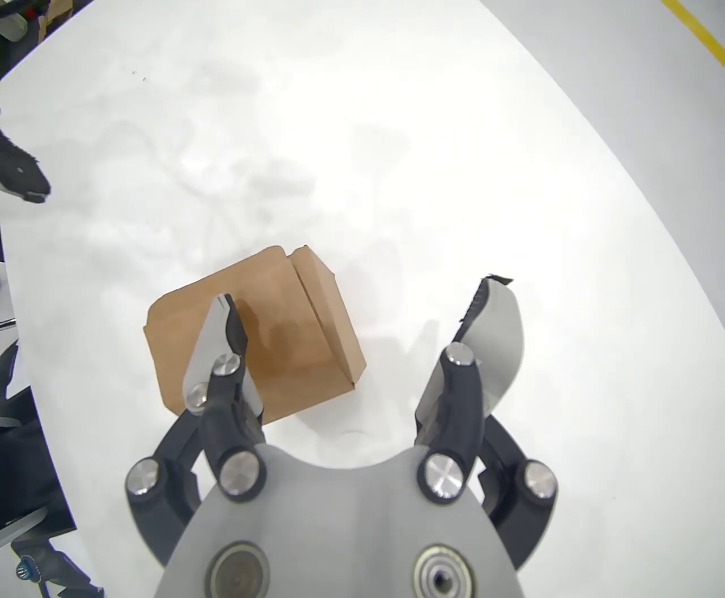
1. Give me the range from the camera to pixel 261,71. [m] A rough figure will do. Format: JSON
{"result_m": 0.27}
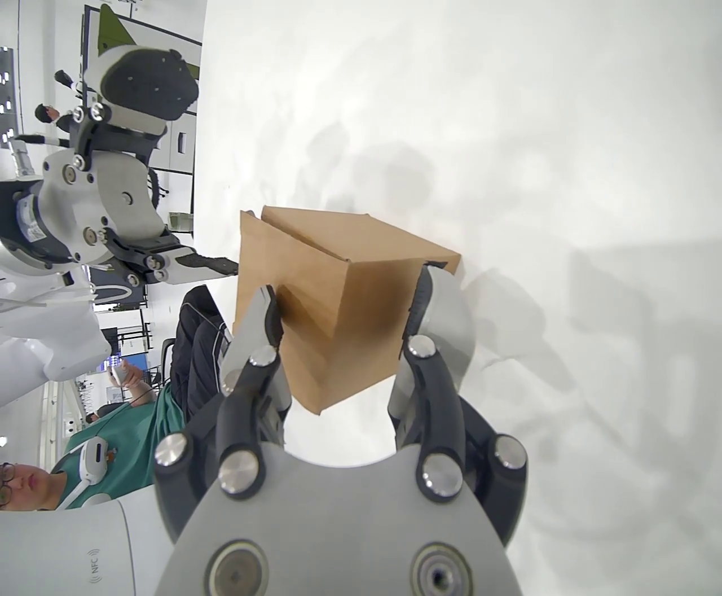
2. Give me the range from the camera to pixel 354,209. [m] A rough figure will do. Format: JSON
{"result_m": 0.22}
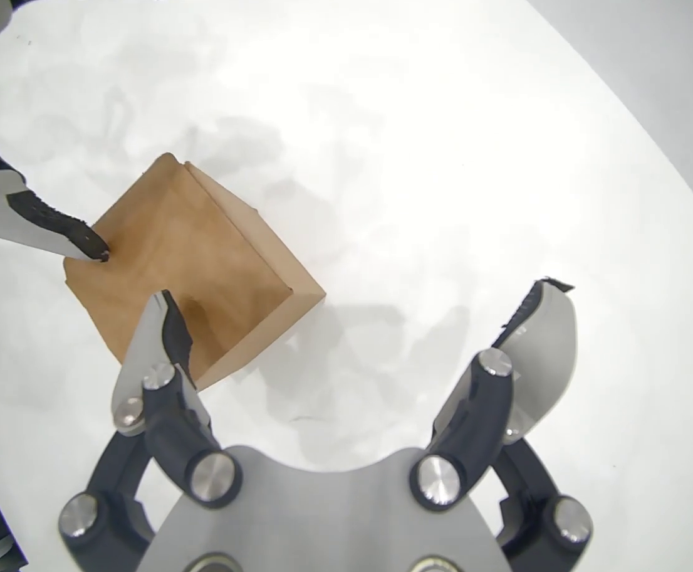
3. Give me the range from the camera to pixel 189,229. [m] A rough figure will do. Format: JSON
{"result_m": 0.14}
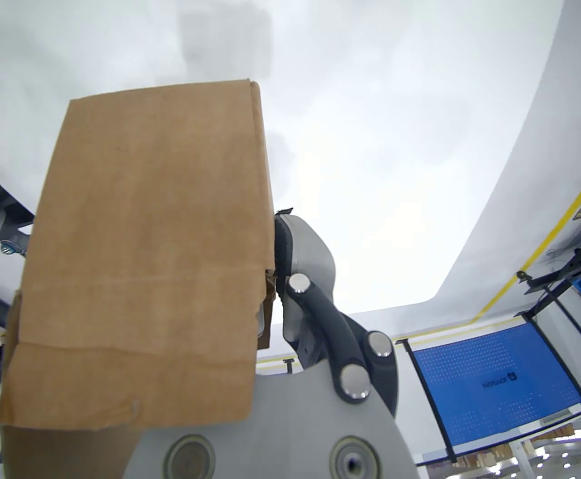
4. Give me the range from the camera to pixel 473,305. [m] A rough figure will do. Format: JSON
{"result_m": 2.04}
